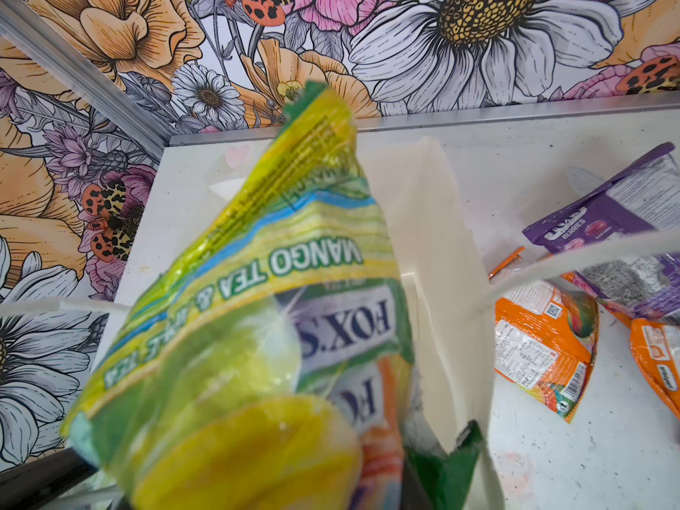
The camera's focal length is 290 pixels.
Work out how far the gripper fingertips are from the orange packet at x=545, y=315. Use cm. Tell me briefly.
Answer: 28cm from the fingertips.
Please say whether the purple packet at x=676, y=289 lies to the right of the robot's hand. Return a boolean.
Answer: true
In the direction the gripper is pointing, how far off is the purple packet at x=676, y=289 (cm)? Tell me briefly.
Answer: Around 16cm forward.
